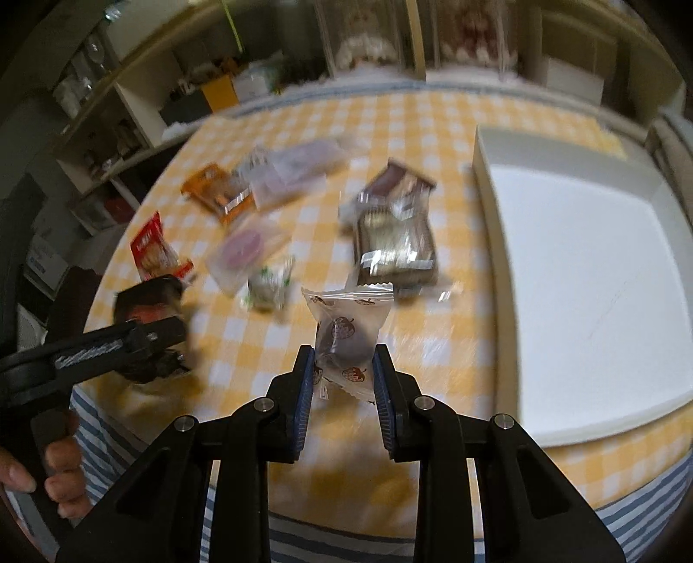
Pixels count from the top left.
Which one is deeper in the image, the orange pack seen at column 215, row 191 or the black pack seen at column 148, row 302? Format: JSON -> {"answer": "orange pack"}
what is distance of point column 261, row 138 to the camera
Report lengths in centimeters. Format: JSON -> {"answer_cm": 33.9}
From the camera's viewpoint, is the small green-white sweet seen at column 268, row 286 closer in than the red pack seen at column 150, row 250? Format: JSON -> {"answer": true}
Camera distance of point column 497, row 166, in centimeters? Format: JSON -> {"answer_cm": 23.0}
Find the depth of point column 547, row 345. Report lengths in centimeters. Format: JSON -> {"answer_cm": 14.7}
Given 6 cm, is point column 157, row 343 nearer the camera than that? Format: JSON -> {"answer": false}
